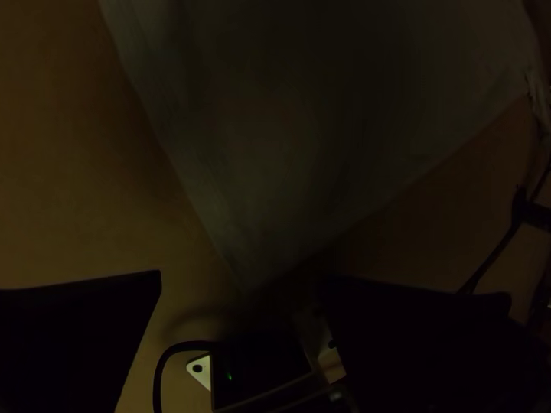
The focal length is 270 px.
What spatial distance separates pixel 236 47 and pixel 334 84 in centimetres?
6.1

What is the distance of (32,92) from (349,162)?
0.678 feet

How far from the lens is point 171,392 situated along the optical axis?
0.166 metres

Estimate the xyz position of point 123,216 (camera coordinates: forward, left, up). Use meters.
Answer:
(0.133, 0.085, -0.005)

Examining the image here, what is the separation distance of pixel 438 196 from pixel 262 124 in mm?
150

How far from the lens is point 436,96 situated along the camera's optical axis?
0.165m

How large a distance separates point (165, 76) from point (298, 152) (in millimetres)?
86

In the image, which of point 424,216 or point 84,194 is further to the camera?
point 424,216

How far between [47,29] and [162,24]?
85 mm

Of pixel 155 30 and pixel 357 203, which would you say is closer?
pixel 155 30

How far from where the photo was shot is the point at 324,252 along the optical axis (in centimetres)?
16.6

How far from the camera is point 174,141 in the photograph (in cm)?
13.1

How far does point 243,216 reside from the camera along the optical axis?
149 millimetres

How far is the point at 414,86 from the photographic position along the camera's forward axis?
0.158m

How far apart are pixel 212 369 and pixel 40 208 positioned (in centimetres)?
15.1

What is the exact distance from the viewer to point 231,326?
16.3 centimetres

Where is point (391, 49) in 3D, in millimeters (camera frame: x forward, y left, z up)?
(149, -85, 109)

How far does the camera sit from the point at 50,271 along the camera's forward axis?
0.126 metres

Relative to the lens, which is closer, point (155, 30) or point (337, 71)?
point (155, 30)

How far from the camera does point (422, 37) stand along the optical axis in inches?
6.01

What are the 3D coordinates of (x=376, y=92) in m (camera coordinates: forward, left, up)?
(0.152, -0.067, 0.073)
